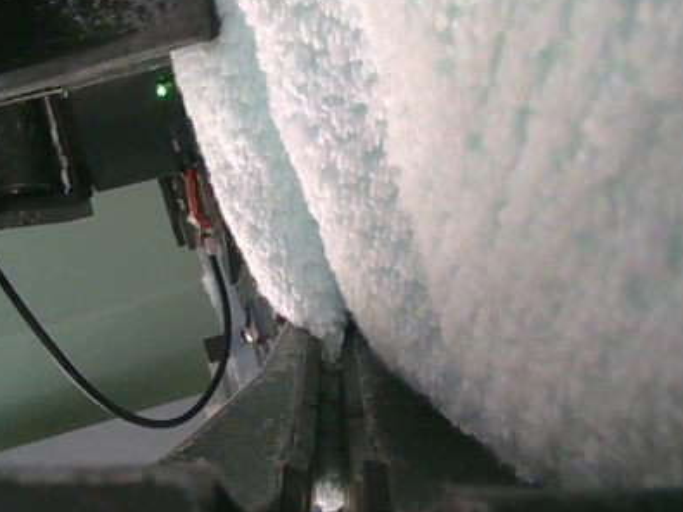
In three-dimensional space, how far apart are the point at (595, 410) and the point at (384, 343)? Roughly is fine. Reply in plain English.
That's roughly 0.05 meters.
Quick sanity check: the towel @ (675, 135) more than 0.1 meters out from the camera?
Nope
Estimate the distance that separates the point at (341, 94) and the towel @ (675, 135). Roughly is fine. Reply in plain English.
~0.06 meters
